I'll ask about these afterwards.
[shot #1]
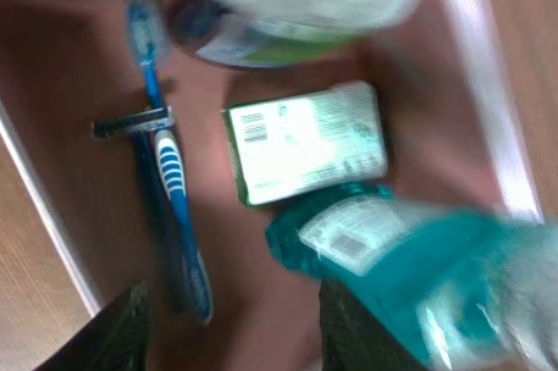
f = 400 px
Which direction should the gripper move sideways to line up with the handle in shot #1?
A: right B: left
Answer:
B
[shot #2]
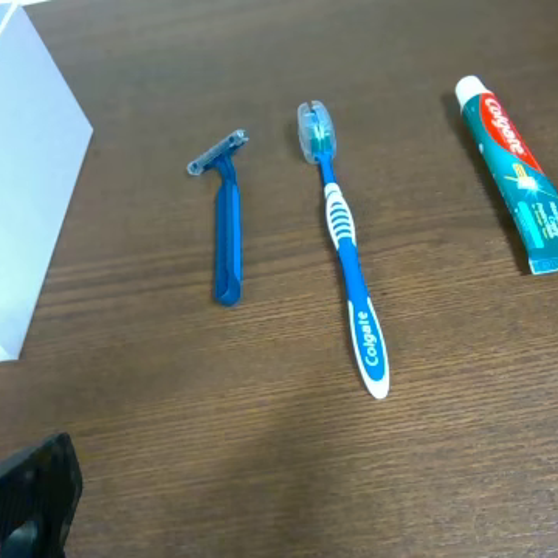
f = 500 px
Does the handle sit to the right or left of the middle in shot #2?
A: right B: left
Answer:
A
